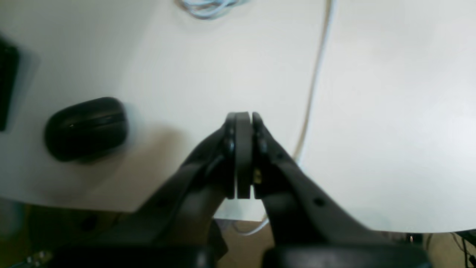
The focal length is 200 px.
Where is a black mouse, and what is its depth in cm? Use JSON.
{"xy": [86, 128], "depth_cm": 22.6}
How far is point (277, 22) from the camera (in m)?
0.207
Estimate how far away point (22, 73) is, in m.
0.317
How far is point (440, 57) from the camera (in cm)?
16.9
